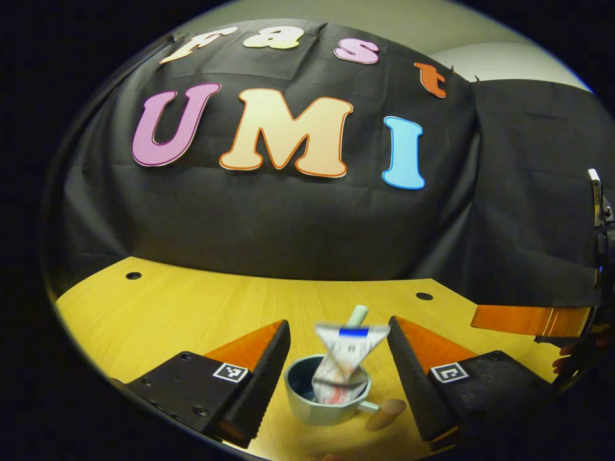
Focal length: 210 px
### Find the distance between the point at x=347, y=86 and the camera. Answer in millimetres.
About 542 millimetres from the camera.

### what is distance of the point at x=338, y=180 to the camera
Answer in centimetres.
58.5 centimetres or so.

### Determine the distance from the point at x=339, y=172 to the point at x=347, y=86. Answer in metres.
approx 0.387 metres

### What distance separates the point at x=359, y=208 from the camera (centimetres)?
Its depth is about 60.5 centimetres.

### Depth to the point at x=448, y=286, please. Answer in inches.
It's 28.5 inches away.

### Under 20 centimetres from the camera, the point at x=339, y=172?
No.

